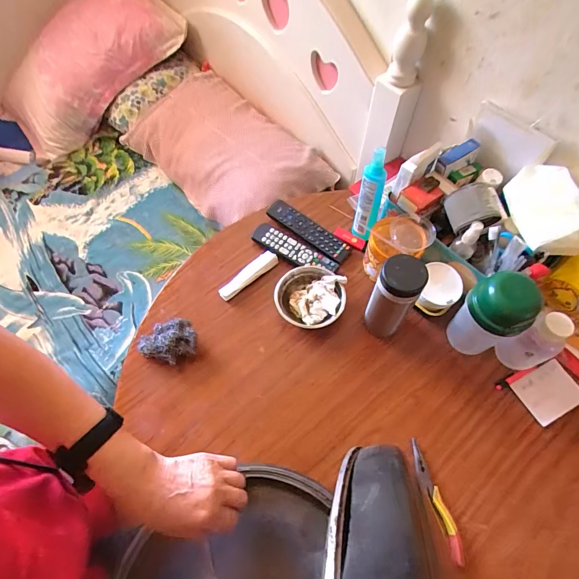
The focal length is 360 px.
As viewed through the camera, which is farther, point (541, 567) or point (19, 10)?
point (19, 10)

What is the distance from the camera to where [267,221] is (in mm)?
727

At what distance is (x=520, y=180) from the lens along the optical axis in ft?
1.918

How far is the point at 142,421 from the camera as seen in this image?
572 mm

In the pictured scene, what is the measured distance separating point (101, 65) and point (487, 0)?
1.018 meters

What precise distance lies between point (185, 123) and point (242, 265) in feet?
1.814

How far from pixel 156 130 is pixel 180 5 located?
13.70 inches

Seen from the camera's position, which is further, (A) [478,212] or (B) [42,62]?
(B) [42,62]

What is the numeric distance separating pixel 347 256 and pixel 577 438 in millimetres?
470

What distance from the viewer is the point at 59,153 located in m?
1.145

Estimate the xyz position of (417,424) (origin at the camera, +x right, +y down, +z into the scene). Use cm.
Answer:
(20.6, 21.7, 57.1)

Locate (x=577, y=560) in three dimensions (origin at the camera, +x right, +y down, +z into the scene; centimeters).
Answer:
(38.8, 36.6, 48.0)

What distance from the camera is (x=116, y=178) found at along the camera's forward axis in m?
1.120

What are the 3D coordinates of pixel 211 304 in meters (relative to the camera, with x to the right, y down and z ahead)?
(-0.146, 0.029, 0.669)

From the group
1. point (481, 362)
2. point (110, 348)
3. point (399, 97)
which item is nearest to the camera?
point (481, 362)

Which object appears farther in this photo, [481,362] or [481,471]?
[481,362]

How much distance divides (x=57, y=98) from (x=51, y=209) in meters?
0.341

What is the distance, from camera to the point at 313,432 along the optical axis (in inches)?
22.39

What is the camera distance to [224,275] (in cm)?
69.5

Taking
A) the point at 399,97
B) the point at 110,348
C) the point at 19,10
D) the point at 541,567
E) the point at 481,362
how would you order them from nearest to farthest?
the point at 541,567
the point at 481,362
the point at 399,97
the point at 110,348
the point at 19,10

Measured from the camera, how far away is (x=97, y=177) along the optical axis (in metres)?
1.128

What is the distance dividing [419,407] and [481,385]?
4.43 inches

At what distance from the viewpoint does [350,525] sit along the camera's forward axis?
0.660ft
